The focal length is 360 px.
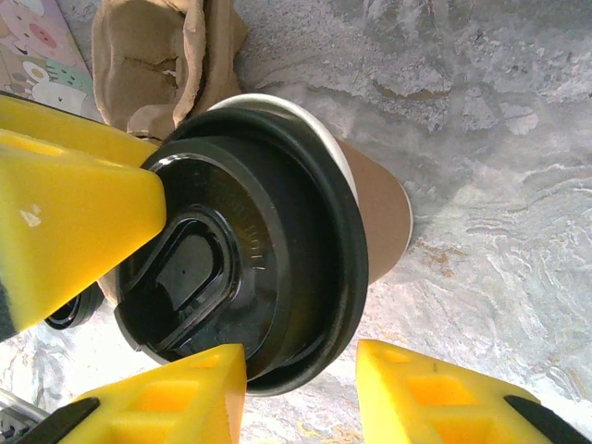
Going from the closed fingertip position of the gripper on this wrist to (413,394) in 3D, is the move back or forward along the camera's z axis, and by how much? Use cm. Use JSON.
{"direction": "back", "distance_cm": 2.2}

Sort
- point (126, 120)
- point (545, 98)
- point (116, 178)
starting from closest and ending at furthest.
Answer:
point (116, 178) < point (545, 98) < point (126, 120)

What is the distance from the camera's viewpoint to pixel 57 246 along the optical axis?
71 millimetres

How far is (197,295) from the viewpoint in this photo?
10.0cm

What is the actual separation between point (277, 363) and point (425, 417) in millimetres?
39

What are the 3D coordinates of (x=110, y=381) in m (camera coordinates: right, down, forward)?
(-0.180, 0.153, 0.345)

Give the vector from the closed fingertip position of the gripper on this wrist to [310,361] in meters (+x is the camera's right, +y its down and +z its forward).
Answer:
(0.002, 0.000, -0.002)

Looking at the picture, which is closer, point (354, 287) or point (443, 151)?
point (354, 287)

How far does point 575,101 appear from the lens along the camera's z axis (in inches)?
5.69

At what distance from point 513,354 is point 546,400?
21mm

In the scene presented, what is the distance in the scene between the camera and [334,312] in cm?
8.9

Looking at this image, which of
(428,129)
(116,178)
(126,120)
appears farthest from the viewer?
(126,120)

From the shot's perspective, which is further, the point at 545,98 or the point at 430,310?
the point at 430,310

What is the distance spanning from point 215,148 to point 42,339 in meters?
0.468

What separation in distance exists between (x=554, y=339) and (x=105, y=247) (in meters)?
0.173

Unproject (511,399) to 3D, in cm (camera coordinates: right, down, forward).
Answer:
(3.7, 3.1, 6.2)

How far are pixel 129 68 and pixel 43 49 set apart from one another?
0.137m

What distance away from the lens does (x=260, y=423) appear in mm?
242

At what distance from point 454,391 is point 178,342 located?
0.071 metres

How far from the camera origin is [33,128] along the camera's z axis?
0.122 meters

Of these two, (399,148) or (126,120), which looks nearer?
(399,148)

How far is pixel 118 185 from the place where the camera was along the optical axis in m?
0.081

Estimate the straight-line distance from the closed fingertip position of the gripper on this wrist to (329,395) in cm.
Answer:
13.7

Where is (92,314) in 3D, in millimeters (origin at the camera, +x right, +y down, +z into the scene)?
(-193, 87, 339)

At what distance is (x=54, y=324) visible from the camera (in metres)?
0.338

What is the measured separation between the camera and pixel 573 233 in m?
0.146

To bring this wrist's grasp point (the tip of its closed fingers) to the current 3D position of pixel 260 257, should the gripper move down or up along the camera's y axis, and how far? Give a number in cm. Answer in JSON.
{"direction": "up", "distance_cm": 2.7}
